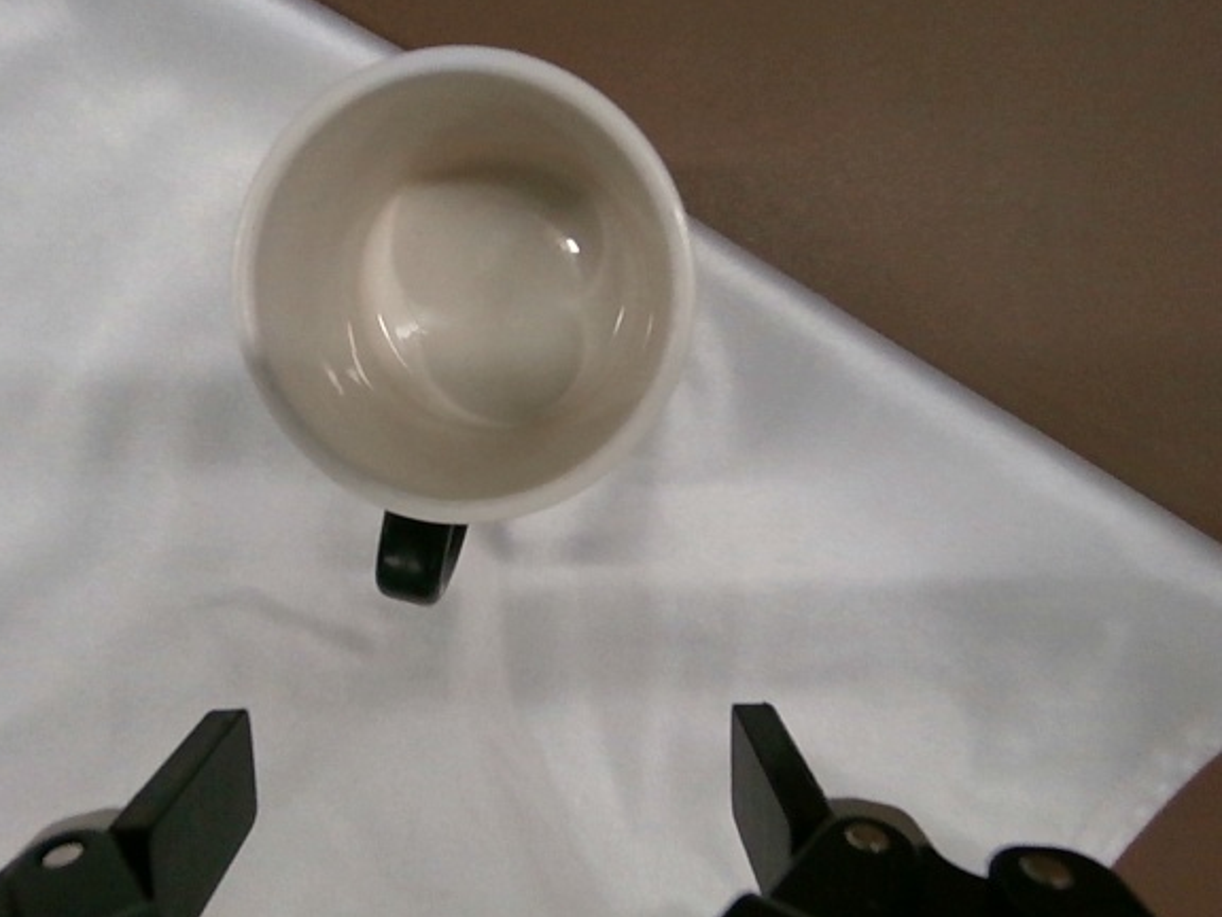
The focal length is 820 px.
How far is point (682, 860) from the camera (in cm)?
26.7
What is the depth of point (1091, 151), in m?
0.241
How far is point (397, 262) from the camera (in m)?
0.245
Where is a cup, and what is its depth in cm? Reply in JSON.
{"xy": [465, 262], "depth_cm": 24.4}
